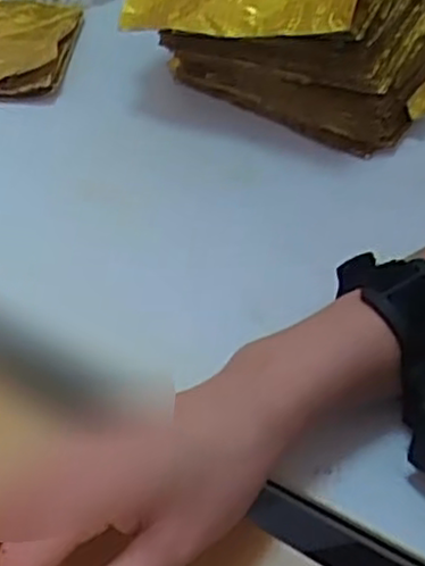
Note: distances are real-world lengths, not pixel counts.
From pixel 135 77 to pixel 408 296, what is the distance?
290mm

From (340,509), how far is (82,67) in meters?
0.352

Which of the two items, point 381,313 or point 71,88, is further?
point 71,88

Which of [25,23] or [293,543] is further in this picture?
[25,23]

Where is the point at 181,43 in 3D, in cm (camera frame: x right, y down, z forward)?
(-2.0, -15.2, 50.7)

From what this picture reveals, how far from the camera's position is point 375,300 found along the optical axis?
1.161 ft

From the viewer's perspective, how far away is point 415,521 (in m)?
0.349

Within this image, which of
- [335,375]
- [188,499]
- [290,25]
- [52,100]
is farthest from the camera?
[52,100]

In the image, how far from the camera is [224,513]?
30.5cm

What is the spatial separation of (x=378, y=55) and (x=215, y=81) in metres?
0.118

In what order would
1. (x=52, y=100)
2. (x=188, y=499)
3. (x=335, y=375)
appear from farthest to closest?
(x=52, y=100) > (x=335, y=375) > (x=188, y=499)

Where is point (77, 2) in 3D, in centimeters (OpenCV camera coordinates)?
(-10.7, -22.3, 62.7)

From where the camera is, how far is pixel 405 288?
1.164 ft

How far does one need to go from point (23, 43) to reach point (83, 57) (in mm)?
50

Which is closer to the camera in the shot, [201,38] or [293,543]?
[293,543]

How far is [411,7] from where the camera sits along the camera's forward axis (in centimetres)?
48.3

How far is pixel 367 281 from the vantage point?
36.2cm

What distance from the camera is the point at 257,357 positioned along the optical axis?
34.6 cm

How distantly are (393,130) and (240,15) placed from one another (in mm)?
114

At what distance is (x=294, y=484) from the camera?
1.178 ft

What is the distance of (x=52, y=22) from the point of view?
1.948 feet

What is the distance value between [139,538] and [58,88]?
0.343 metres

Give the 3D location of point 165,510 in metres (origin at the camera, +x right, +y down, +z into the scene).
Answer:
(-0.017, 0.082, 0.297)
